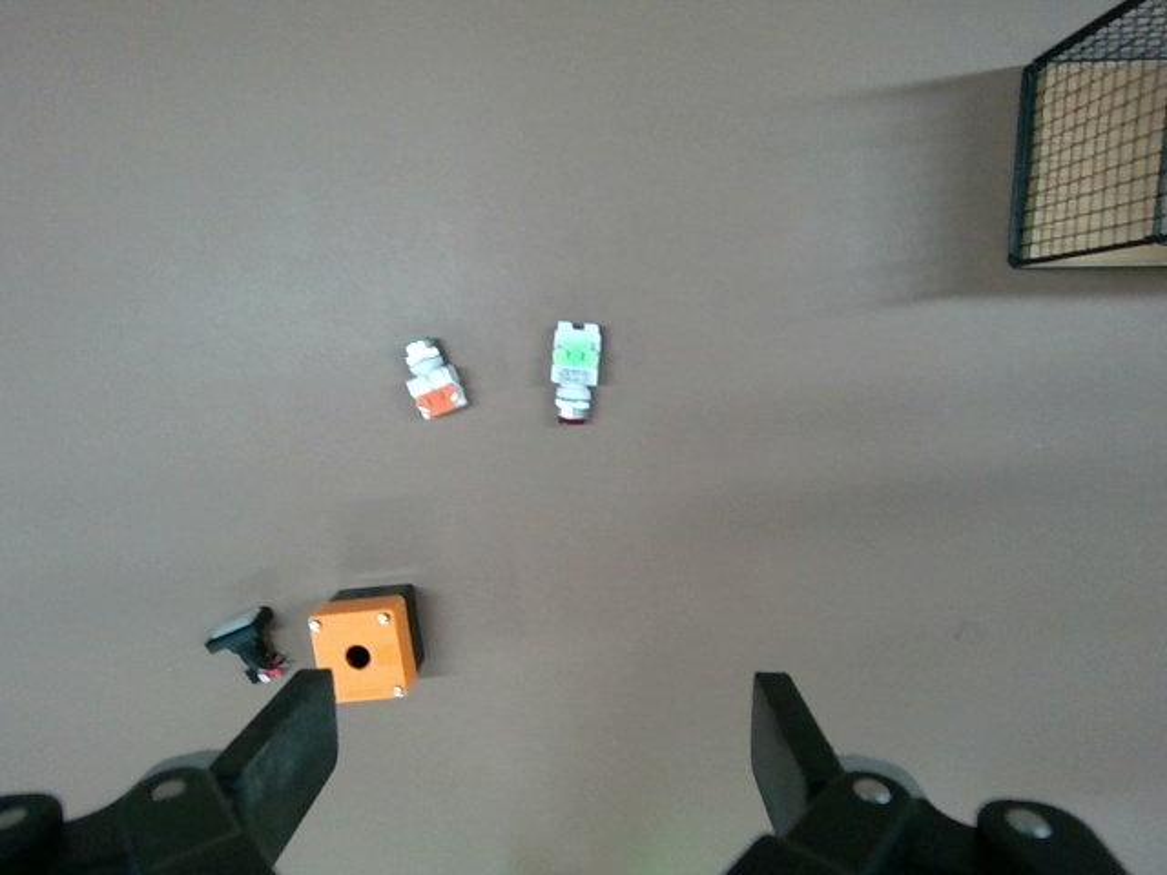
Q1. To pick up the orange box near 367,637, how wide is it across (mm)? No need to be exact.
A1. 88 millimeters

